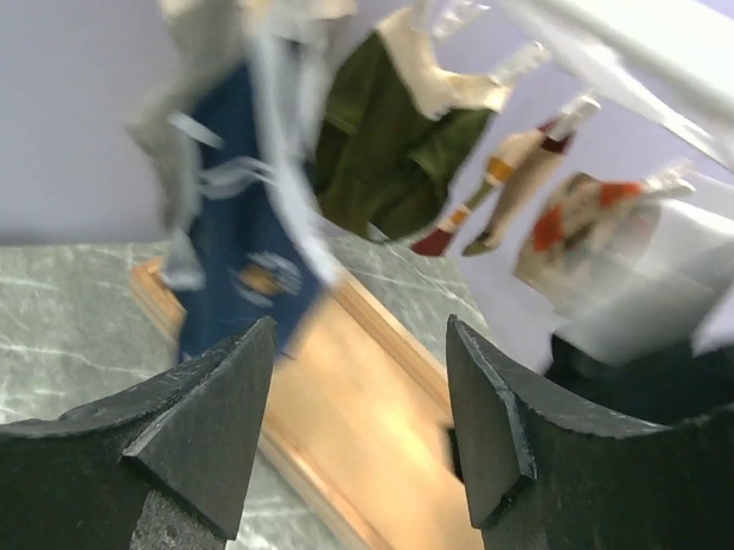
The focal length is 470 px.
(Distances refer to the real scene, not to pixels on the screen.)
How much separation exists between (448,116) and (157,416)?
45.7cm

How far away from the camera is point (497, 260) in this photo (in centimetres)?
77.2

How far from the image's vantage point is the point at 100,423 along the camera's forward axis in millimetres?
68

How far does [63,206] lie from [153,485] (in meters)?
0.603

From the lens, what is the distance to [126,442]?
0.064m

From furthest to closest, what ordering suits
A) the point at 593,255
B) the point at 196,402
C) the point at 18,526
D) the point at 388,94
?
the point at 388,94 → the point at 593,255 → the point at 196,402 → the point at 18,526

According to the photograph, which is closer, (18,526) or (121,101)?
(18,526)

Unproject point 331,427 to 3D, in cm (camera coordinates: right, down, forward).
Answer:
(-4.3, 18.5, 56.8)

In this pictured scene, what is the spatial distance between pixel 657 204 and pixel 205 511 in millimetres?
394

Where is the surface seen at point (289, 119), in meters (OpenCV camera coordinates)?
(-0.035, -0.070, 0.210)

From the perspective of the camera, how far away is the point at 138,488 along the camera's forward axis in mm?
67

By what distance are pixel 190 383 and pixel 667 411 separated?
301mm

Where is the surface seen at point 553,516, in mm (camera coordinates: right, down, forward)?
(25, 32, 62)

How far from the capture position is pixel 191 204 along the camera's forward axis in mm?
248

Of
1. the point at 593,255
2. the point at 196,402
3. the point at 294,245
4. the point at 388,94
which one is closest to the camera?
the point at 196,402

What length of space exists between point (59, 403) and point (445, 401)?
45.0 centimetres

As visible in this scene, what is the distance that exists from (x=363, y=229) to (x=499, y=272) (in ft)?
0.960

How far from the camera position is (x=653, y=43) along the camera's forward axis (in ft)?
0.351

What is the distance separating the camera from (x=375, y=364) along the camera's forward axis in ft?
2.115

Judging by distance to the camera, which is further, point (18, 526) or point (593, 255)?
point (593, 255)

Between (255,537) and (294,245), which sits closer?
(294,245)

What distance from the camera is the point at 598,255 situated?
1.302 ft

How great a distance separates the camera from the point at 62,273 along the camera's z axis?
556 mm
